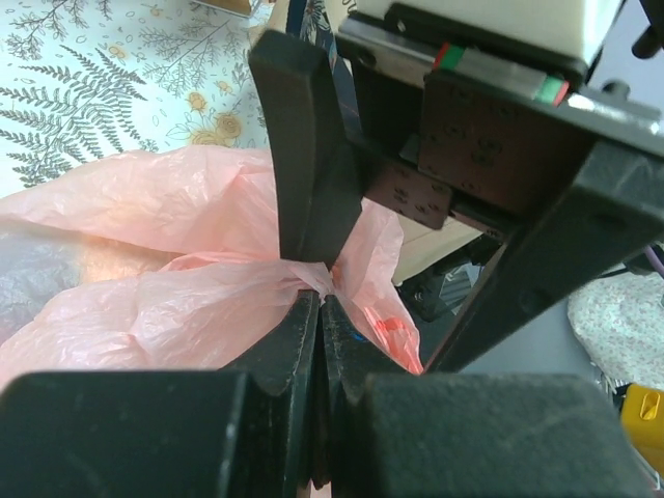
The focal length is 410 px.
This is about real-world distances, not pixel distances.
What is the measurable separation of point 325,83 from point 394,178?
0.056 m

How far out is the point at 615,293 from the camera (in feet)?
2.427

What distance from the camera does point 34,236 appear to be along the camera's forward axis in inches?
8.75

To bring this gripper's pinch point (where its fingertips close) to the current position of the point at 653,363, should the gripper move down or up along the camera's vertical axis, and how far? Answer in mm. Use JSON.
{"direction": "down", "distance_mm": 177}

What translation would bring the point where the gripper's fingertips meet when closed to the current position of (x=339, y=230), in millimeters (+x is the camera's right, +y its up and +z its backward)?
(8, 27, -23)

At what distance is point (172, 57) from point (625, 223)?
0.442 m

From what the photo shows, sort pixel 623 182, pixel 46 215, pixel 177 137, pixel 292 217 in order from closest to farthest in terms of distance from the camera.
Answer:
pixel 623 182, pixel 292 217, pixel 46 215, pixel 177 137

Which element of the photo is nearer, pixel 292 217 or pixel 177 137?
pixel 292 217

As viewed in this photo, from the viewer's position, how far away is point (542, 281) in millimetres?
108

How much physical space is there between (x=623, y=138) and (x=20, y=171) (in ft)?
1.178

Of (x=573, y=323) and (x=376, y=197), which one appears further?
(x=573, y=323)

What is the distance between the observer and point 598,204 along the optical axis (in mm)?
83

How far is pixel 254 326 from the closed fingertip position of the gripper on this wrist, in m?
0.027

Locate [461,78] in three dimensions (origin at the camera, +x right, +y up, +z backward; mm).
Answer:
(32, 40, -93)

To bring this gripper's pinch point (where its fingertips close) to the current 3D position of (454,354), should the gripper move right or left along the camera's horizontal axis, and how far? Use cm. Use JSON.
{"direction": "right", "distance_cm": 4.5}

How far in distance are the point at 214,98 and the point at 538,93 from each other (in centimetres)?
40.1

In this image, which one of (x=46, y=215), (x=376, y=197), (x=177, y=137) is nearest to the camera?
(x=376, y=197)

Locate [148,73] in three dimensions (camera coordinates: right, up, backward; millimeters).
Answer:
(-170, 175, -392)

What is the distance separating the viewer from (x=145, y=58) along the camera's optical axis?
39.5 centimetres

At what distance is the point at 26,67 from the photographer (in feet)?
1.062

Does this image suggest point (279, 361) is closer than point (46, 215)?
Yes

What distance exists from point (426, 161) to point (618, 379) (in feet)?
2.850

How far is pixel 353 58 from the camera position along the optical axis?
0.375 ft

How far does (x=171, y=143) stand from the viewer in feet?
1.254

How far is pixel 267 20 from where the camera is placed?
20.47 inches

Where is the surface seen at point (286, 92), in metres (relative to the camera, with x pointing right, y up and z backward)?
(-0.010, 0.043, -0.109)

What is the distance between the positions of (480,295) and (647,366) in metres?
0.812
